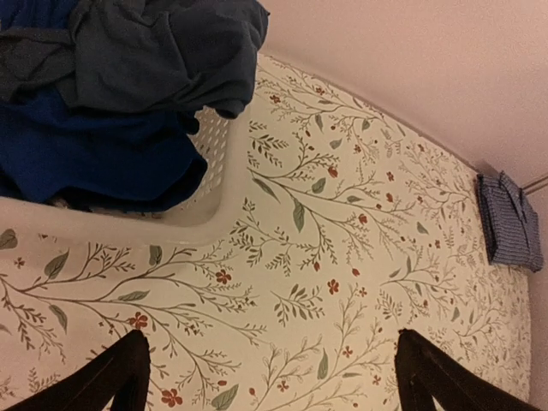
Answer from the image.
In image terms, the vertical direction the bright royal-blue garment located at <94, 154> must move to reach the dark navy T-shirt located at <163, 51> is up.
For it to be horizontally centred in the picture, the bright royal-blue garment located at <94, 154> would have to travel to the right.
Decreasing the gripper's distance from the dark navy T-shirt located at <163, 51> requires a lateral move to the left.
